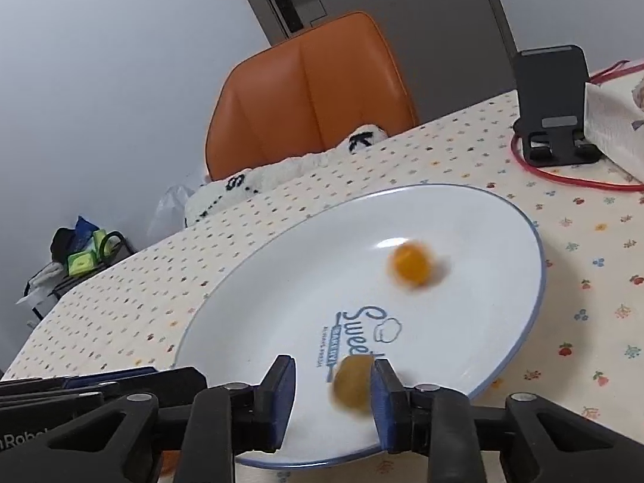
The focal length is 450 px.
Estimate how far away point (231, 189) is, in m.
0.823
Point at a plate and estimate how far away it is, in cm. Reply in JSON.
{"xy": [258, 333], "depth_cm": 27.9}
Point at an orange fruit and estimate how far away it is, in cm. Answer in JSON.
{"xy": [410, 264], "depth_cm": 24.7}
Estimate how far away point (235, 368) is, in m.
0.255
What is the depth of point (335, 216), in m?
0.308
